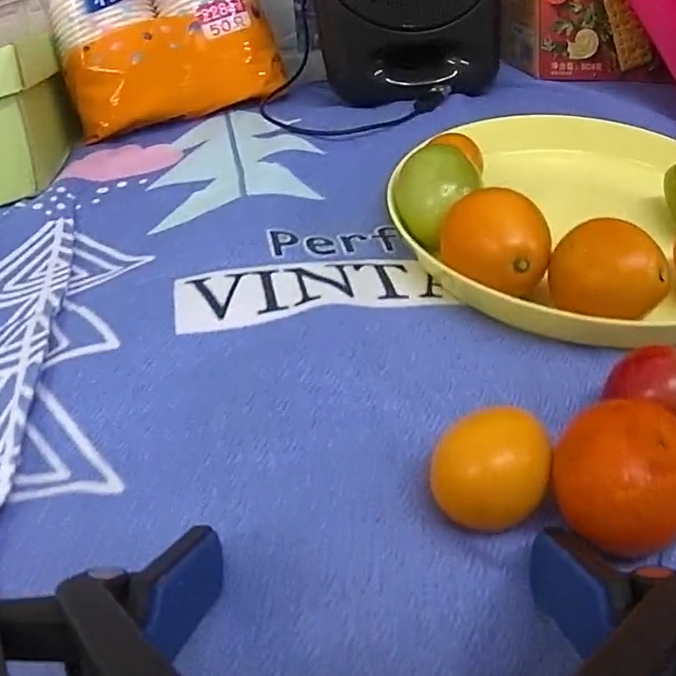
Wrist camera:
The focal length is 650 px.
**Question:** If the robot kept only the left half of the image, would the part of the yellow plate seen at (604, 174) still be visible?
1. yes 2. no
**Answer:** 2

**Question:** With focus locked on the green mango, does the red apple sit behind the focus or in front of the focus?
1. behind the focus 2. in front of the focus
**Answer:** 2

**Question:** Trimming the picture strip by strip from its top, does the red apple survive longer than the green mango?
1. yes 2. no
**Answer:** 1

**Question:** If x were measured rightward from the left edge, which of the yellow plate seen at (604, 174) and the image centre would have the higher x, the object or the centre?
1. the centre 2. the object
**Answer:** 2

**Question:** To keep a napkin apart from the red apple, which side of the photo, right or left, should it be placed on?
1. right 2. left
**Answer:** 2

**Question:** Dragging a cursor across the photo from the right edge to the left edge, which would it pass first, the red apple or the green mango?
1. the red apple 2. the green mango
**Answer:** 1

